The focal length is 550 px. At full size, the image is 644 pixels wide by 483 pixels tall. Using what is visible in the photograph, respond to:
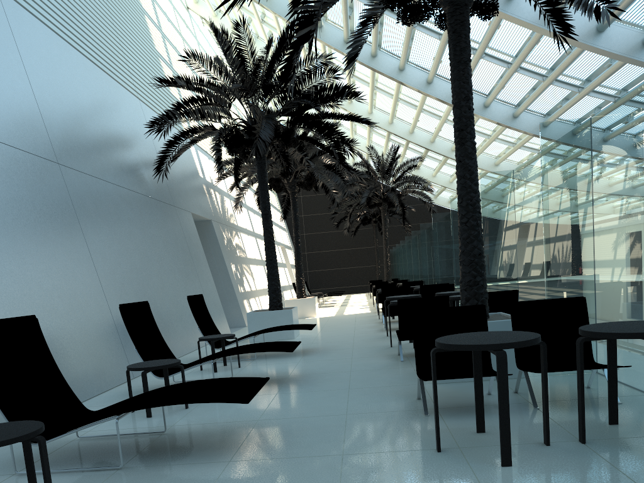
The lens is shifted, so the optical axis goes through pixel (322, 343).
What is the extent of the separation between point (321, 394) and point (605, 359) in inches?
117

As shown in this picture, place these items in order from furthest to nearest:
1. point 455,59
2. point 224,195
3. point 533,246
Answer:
point 224,195 > point 533,246 > point 455,59

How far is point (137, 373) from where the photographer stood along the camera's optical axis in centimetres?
837

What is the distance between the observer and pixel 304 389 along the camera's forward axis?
6337mm

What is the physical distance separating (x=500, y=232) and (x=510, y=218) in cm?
26

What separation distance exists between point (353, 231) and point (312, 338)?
24.5 m

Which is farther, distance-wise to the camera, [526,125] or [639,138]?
[526,125]

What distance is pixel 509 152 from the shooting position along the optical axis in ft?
68.2

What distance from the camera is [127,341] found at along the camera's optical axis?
837 centimetres

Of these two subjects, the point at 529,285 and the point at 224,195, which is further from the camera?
the point at 224,195

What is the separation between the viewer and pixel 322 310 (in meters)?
21.4

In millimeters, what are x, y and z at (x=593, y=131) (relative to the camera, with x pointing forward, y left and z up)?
(5538, -2741, 2139)

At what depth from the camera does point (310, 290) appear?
3688 cm

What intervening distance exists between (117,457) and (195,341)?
7.31 metres

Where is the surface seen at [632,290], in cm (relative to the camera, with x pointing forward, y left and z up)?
(499, -282, 49)

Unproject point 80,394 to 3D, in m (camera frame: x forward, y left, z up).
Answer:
(6.70, 2.95, -0.62)

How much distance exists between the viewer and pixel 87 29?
10705 mm

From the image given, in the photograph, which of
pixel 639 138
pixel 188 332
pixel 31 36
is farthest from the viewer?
pixel 188 332

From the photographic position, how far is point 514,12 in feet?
36.3

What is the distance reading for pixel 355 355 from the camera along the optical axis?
28.6 ft

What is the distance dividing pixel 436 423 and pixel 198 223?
1369cm

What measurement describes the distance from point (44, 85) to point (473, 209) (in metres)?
6.61
